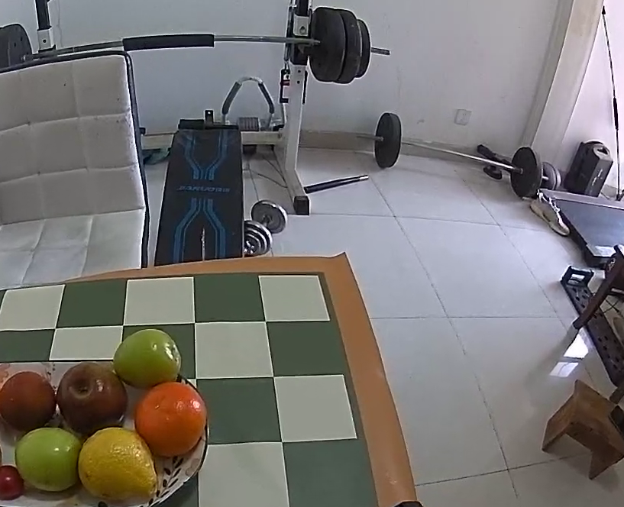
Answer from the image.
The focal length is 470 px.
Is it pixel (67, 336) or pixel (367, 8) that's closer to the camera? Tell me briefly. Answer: Pixel (67, 336), I think.
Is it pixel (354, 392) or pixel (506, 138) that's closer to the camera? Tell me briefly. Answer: Pixel (354, 392), I think.
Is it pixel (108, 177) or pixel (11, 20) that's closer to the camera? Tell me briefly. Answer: Pixel (108, 177), I think.
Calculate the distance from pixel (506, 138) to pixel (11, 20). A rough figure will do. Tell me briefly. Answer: ~268 centimetres
